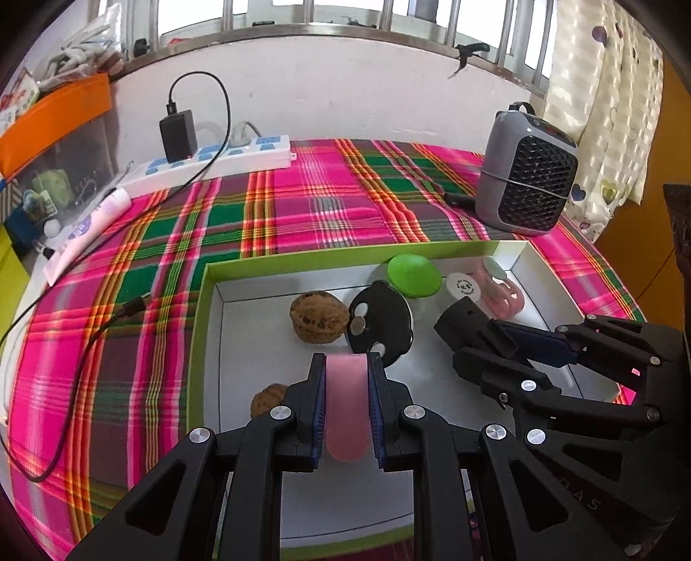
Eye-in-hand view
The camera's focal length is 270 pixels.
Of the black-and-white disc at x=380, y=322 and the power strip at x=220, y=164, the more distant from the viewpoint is the power strip.
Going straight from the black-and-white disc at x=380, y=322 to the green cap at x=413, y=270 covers 0.038m.
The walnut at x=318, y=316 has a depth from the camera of 0.134m.
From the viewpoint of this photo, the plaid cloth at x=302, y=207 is 0.241m away.
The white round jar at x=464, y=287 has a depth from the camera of 0.162m.
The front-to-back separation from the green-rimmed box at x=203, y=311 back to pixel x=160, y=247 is 0.071m.
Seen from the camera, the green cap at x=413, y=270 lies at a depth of 0.151m.
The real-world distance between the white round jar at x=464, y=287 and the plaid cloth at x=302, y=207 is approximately 0.162m.
